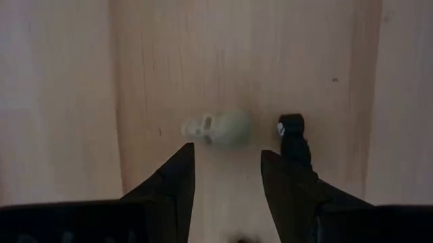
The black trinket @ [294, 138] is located 3 centimetres from the end effector's fingertips.
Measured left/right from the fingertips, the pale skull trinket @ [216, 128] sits 1 centimetre to the left.
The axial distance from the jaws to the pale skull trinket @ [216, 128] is 1 centimetre.
